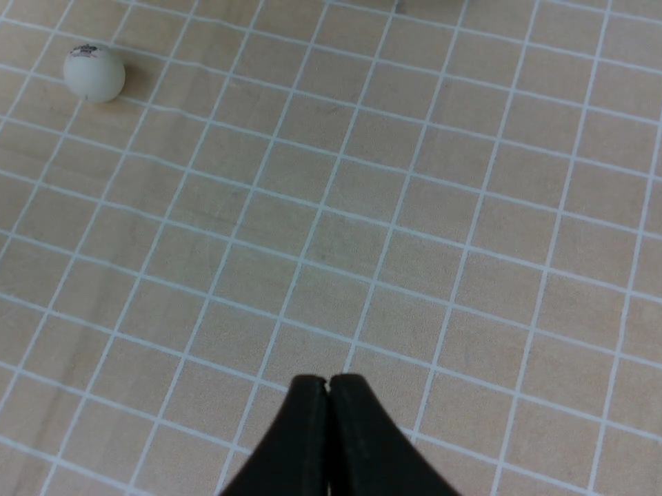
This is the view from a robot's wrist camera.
Give a pixel on a lone ball, and its distance along the optical axis in inches. Answer 'NOT_FOUND' if you can't see it.
Answer:
(94, 74), 16 inches
Less than 30 inches between the lens and the spot at (447, 194)?
Answer:
yep
Is the spot at (567, 80) out past 7 inches from the camera?
Answer:
yep
